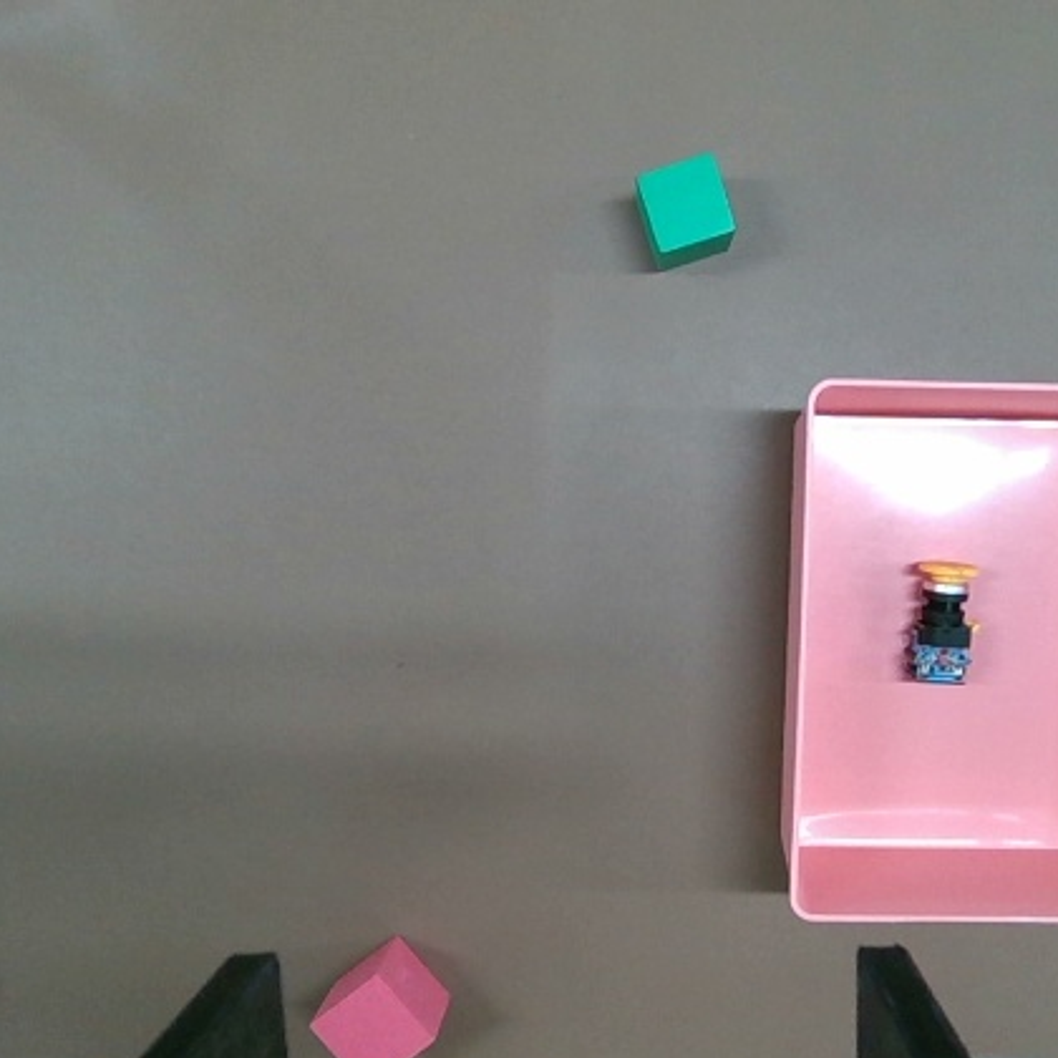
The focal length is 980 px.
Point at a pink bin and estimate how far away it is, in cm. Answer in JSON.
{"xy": [1023, 792], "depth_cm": 68.1}
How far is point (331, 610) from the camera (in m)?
0.669
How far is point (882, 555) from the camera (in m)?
0.662
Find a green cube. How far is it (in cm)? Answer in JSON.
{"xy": [683, 200], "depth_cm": 59.1}
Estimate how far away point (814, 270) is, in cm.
64.0
